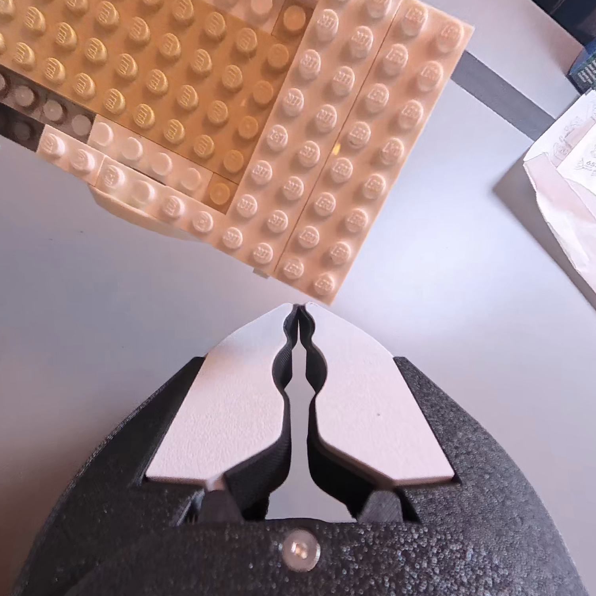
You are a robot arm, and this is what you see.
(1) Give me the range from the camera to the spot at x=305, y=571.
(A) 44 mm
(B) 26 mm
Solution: A
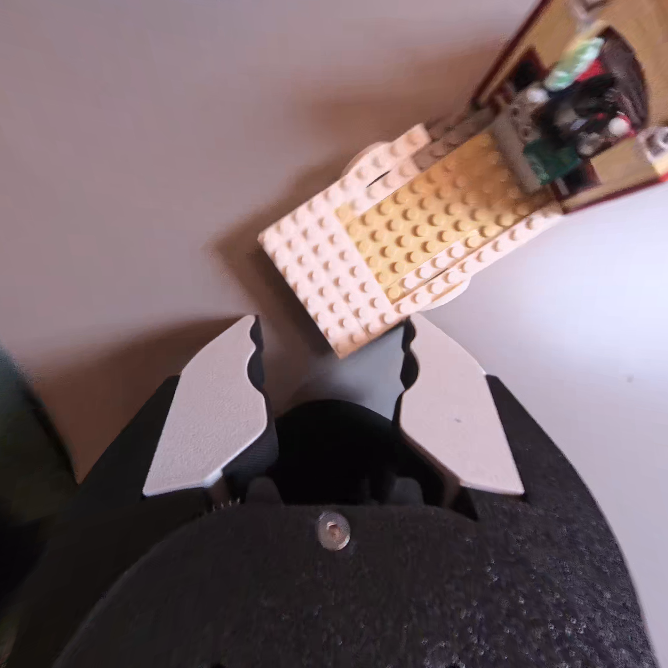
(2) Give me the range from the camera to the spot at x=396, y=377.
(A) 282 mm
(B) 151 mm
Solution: B
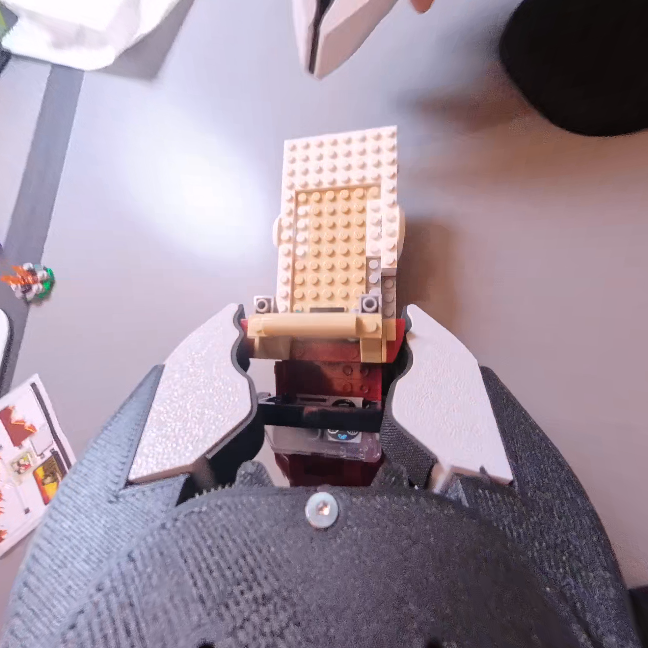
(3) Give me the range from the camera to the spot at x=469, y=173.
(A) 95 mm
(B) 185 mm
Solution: B
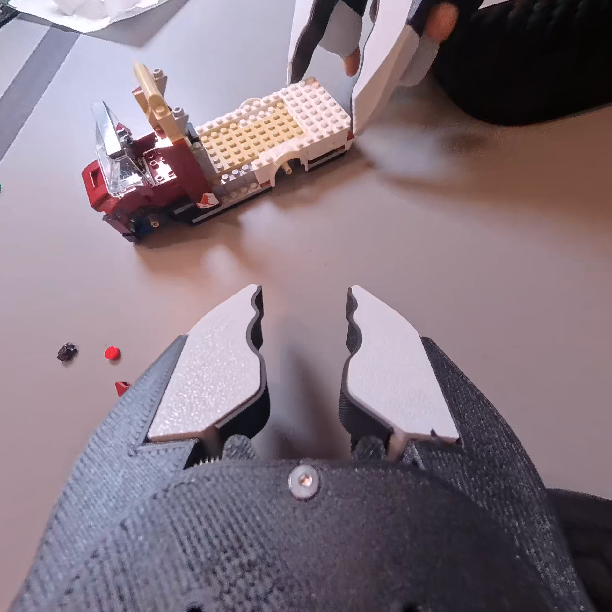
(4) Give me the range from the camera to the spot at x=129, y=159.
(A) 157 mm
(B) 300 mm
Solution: A
